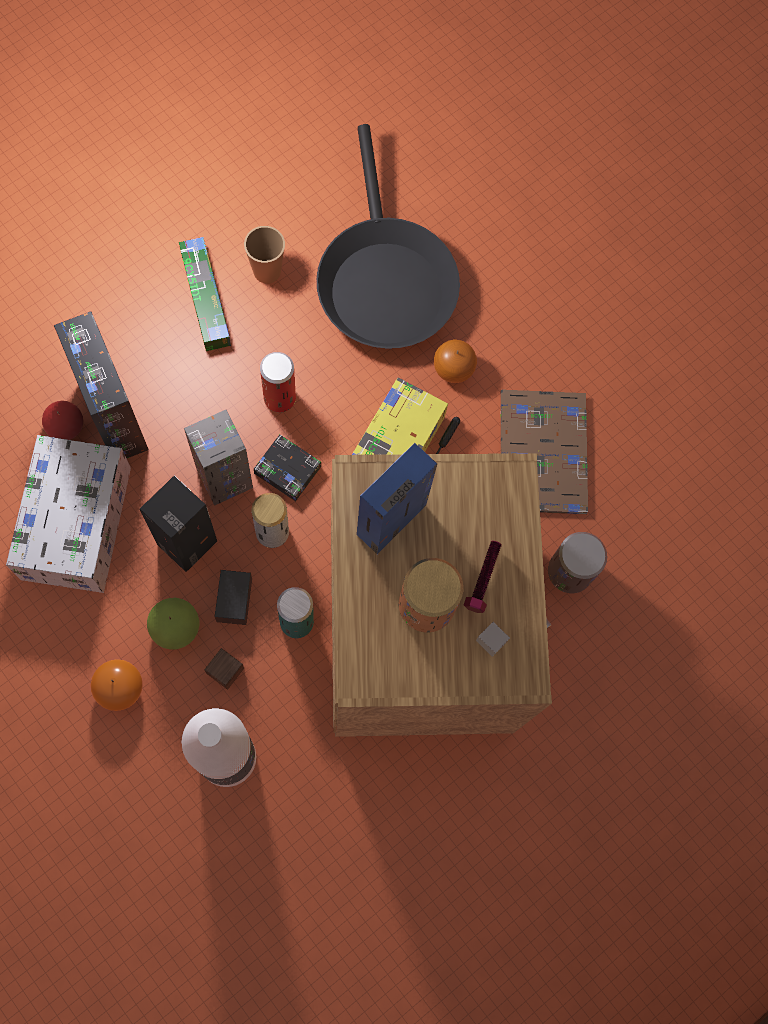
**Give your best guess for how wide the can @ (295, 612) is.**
0.05 metres

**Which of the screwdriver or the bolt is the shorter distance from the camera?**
The bolt

